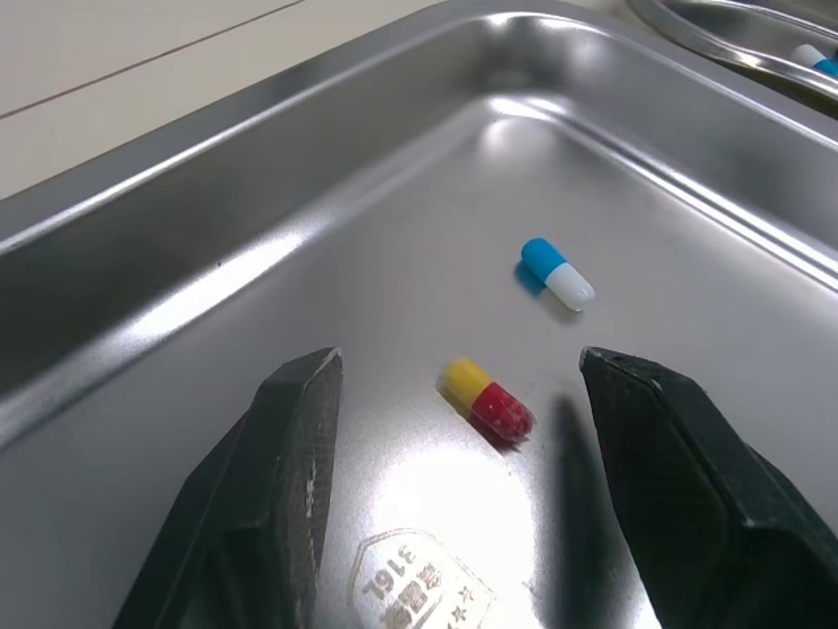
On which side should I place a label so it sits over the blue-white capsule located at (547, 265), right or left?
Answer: right
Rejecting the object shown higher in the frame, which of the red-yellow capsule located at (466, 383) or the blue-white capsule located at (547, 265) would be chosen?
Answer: the red-yellow capsule
